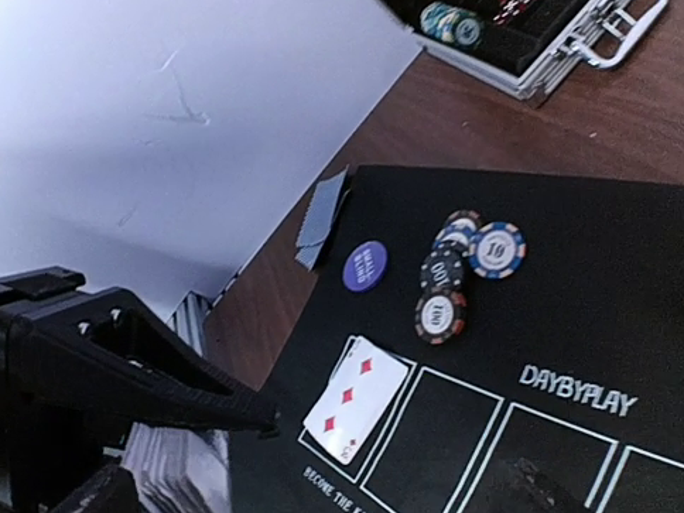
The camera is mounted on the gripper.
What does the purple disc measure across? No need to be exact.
Approx. 5 cm.

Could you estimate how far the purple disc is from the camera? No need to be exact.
Approx. 40 cm.

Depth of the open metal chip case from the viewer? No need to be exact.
Approx. 38 cm.

